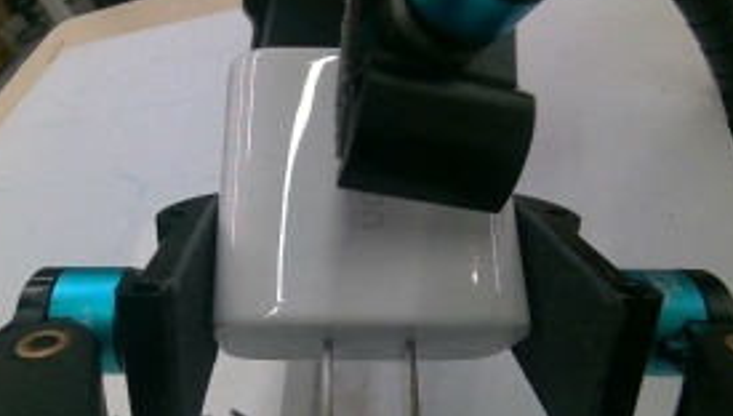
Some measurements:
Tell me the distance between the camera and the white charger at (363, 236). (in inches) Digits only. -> 3.2
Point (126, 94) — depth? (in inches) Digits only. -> 17.5
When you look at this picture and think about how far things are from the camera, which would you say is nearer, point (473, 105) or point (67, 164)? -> point (473, 105)
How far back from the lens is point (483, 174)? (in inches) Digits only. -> 3.6
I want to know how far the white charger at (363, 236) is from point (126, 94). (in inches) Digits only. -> 16.5
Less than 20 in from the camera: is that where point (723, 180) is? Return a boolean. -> true
